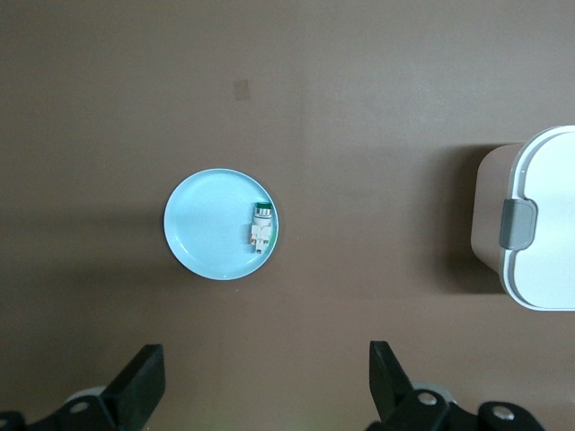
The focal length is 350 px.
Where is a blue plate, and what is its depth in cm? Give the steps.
Position in the image: (208, 215)
Edges: (164, 224), (278, 224)
Size in the image = 278 - 164 = 114 px
Physical size ≈ 18.5 cm
Distance from the camera = focal length * physical size / size in the image = 350 * 18.5 / 114 = 56.8 cm
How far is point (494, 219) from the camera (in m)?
0.481
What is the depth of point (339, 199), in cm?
57.6
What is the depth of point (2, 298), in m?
0.600
